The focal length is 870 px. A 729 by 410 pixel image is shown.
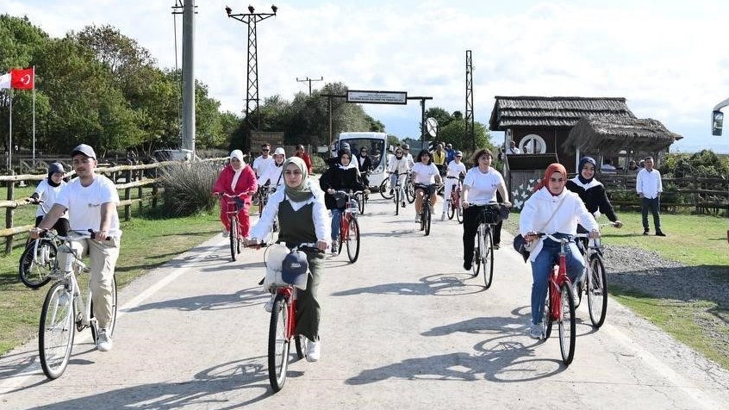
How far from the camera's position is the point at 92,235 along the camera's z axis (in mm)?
7208

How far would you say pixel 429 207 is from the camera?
18.1m

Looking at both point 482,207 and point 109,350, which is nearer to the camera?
point 109,350

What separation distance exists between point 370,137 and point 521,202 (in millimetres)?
8350

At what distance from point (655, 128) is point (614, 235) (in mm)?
15022

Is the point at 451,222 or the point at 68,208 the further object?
the point at 451,222

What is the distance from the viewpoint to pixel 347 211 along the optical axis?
13.6 m

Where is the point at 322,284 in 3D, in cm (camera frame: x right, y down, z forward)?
(-55, 104, 1143)

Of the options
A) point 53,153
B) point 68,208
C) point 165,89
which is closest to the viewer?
point 68,208

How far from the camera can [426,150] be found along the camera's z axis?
18202 mm

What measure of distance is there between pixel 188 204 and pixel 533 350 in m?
15.6

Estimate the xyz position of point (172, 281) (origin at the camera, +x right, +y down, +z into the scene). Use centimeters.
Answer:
(-253, 101, 1152)

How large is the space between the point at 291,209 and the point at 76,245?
5.85ft

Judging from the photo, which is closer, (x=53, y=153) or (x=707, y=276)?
(x=707, y=276)

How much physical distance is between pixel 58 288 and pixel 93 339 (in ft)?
3.57

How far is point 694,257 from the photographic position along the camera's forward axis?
1603 cm

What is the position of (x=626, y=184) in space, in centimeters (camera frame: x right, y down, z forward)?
(929, -72, 3088)

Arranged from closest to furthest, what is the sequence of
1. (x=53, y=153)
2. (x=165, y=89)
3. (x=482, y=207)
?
1. (x=482, y=207)
2. (x=53, y=153)
3. (x=165, y=89)

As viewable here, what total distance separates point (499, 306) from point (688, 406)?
12.9 feet

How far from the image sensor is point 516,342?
806 cm

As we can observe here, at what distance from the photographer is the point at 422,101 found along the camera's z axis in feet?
205

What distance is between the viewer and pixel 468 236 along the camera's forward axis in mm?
12190

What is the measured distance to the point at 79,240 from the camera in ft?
23.6
